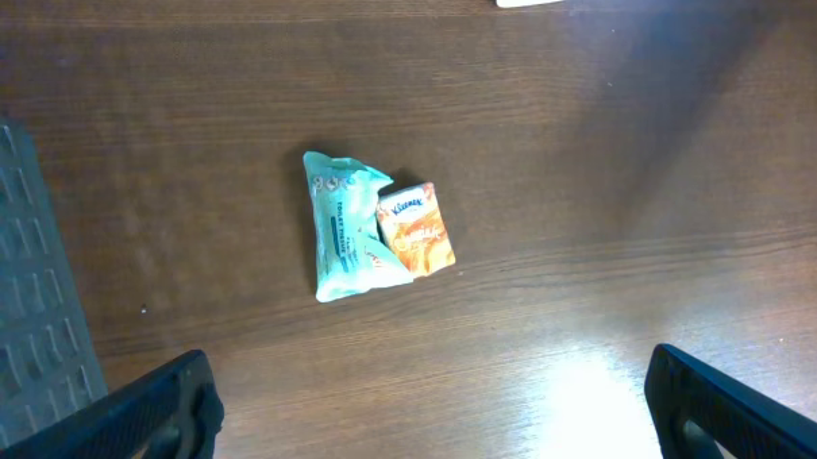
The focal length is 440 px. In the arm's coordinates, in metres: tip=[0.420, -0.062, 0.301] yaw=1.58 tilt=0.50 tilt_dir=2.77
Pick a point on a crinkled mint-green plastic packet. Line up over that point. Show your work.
Crinkled mint-green plastic packet: pixel (358, 265)
Where the gripper would land: (366, 259)
Gap right in the image ≈ -0.007 m
Gap up in the image ≈ -0.005 m
Image right, in the arm's axes = (cos(yaw), sin(yaw)) = (cos(1.58), sin(1.58)) = (-0.009, 1.000)
Image up, in the arm's axes = (-sin(yaw), cos(yaw)) = (-1.000, -0.009)
Move = gap right * image right + gap up * image up = -0.007 * (-0.009, 1.000) + (-0.005) * (-1.000, -0.009) = (0.005, -0.007) m
Target = tip + move = (0.420, -0.062) + (0.005, -0.007) = (0.425, -0.069) m
Distance to move = sqrt(0.005^2 + (-0.007)^2) = 0.009 m
Already lined up (within 0.02 m)? 0.009 < 0.02, so yes
